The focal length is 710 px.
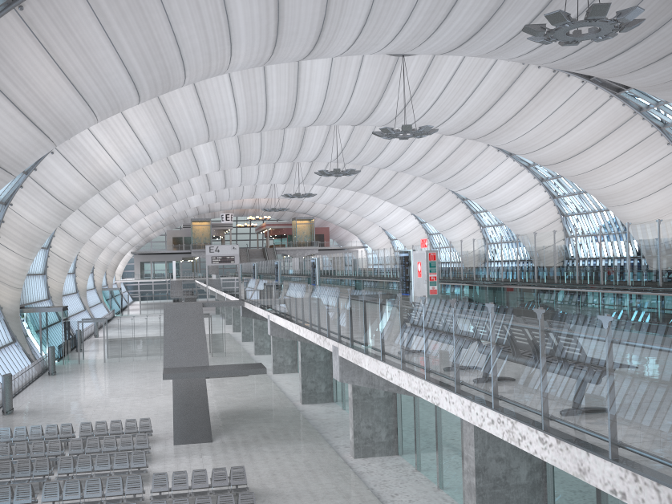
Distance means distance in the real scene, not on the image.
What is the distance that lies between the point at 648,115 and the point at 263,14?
104 ft

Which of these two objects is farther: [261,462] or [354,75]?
[354,75]

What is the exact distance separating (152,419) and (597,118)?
118 ft

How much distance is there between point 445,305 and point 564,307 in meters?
7.19

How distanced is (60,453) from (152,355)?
28.1 m

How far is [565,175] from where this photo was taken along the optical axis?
5716 cm

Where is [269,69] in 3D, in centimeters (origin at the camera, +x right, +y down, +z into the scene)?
(-400, -1100, 4293)

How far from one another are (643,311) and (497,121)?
40622mm

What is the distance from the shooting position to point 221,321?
52262 mm

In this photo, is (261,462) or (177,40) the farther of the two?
(177,40)

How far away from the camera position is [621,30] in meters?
24.7

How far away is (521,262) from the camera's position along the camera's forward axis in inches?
769

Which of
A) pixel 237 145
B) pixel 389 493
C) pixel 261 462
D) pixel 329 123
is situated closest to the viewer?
pixel 389 493

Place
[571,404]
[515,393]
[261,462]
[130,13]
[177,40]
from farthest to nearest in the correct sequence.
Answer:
[177,40], [130,13], [261,462], [515,393], [571,404]

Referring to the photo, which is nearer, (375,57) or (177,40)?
(177,40)

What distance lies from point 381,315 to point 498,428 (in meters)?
3.99

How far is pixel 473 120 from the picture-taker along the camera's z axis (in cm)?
5117

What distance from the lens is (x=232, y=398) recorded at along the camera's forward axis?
3520 centimetres

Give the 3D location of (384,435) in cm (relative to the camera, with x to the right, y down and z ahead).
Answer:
(166, 627, 2431)

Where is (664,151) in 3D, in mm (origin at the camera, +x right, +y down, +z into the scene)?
(23039, -7058, 50689)

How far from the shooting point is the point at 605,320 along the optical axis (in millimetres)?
5245

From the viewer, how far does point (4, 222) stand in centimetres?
4236

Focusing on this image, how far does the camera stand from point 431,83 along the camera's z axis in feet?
154
